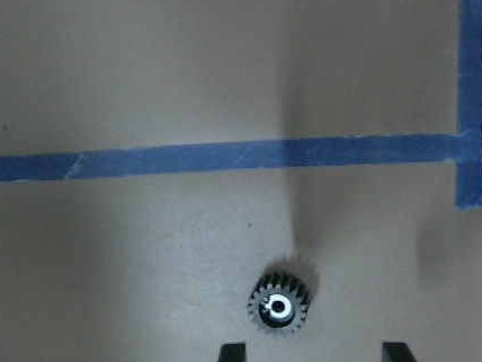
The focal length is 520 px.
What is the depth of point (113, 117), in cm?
18.2
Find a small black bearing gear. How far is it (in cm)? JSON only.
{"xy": [278, 302], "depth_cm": 19.0}
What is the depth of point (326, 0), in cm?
16.4
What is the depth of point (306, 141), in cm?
17.7
